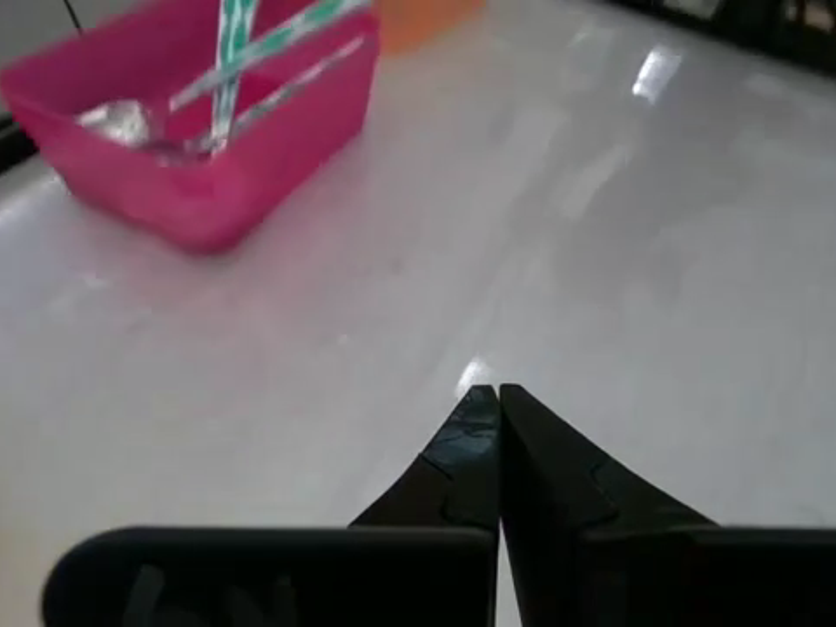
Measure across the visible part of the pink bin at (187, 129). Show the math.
Actual size ~ 19.5 cm
Edge pixels: (21, 127), (361, 127)
Size in pixels = 361 - 21 = 340 px
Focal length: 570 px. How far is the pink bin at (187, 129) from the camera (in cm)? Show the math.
Depth = focal length * actual size / size in pixels = 570 * 19.5 / 340 = 32.7 cm
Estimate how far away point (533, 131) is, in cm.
42.0
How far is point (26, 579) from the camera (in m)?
0.205
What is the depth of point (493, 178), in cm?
38.1
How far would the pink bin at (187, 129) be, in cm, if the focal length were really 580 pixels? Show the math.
Depth = focal length * actual size / size in pixels = 580 * 19.5 / 340 = 33.3 cm
